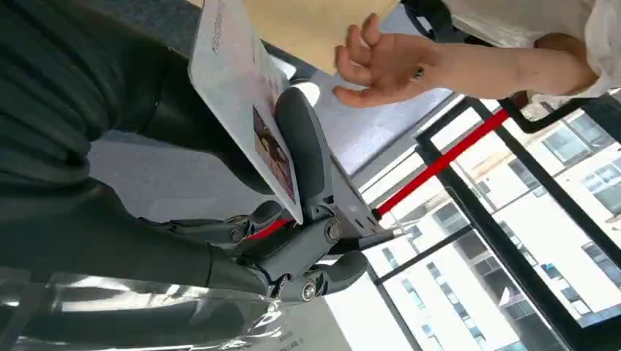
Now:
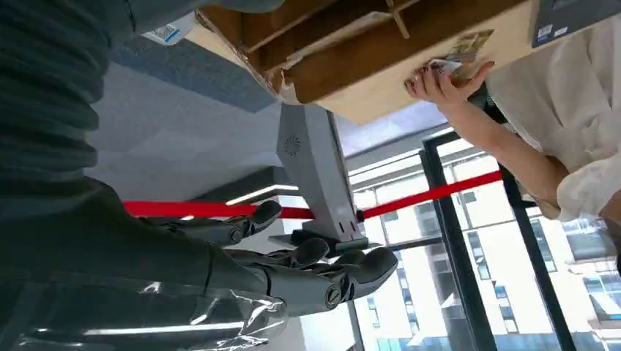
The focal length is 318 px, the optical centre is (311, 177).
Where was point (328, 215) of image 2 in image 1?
[341, 213]
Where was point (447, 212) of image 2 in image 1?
[465, 197]
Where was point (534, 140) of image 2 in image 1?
[519, 36]
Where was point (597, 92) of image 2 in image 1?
out of view
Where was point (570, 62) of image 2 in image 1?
out of view
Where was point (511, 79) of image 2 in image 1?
out of view
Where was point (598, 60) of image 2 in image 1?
out of view
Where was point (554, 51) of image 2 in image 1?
out of view
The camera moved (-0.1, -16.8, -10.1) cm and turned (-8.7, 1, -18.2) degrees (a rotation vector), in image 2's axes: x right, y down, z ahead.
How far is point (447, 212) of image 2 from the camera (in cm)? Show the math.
Match in image 1: (465, 197)
Lens distortion: small
Without the rotation = (465, 197) rotated by (8.7, -1, 18.2) degrees = (451, 195)
Parallax in y = 195 - 212 = -17 px
Pixels from centre = 195 - 177 = 18 px
Depth = (focal length × move down - pixels from centre × move ahead) / parallax = (318 × (-16.8) - 18 × (-10.1)) / (-17) = (-5342.4 - (-181.8)) / (-17) = -5160.6 / (-17) = 303.6 cm
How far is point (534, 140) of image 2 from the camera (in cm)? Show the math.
Match in image 1: (519, 36)
Lens distortion: small
Without the rotation = (519, 36) rotated by (8.7, -1, 18.2) degrees = (567, 55)
Parallax in y = 55 - 140 = -85 px
Pixels from centre = 55 - 177 = -122 px
Depth = (focal length × move down - pixels from centre × move ahead) / parallax = (318 × (-16.8) - (-122) × (-10.1)) / (-85) = (-5342.4 - 1232.2) / (-85) = -6574.6 / (-85) = 77.3 cm
